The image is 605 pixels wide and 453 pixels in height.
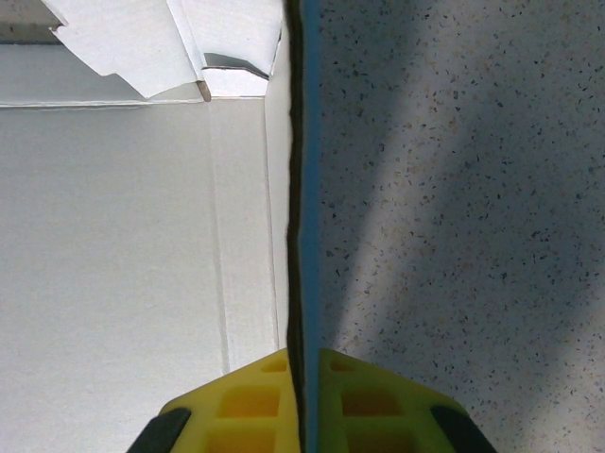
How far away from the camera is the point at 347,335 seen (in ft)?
0.70

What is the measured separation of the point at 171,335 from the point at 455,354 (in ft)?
0.55

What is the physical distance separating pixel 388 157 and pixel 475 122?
0.06 meters

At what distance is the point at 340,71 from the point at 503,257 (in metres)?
0.15

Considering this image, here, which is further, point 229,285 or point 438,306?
point 438,306

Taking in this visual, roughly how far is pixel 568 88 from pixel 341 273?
17.3cm

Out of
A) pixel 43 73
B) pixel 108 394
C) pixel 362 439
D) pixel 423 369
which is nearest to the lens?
pixel 362 439

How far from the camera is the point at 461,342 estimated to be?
22.6cm

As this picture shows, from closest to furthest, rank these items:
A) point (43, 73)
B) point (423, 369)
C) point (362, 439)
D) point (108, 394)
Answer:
point (362, 439) → point (43, 73) → point (108, 394) → point (423, 369)

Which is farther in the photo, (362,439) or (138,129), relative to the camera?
(138,129)

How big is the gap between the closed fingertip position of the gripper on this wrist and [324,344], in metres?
0.12

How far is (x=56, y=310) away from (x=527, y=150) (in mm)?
275

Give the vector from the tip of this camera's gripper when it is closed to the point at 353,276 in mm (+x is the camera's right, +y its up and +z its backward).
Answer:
(26, 9, -117)

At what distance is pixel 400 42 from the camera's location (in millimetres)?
198

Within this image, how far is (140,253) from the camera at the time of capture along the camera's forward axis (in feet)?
0.63

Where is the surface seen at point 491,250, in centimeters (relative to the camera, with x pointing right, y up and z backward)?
(11.3, -1.2, -22.1)

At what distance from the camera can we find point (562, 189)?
8.81 inches

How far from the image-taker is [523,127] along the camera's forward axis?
0.21 metres

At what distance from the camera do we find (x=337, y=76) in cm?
19.5

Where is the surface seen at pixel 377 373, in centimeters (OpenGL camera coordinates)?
(1.5, -2.9, -7.5)

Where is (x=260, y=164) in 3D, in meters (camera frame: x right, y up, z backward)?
(-0.023, 0.034, -0.195)

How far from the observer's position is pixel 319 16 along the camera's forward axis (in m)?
0.19

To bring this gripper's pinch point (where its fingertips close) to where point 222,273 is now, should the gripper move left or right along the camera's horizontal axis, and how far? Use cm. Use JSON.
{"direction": "left", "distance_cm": 4.5}

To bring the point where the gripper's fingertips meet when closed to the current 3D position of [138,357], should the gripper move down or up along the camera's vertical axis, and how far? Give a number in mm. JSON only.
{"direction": "down", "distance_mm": 34}

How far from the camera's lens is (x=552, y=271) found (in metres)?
0.23

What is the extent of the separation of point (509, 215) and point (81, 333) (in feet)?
0.82
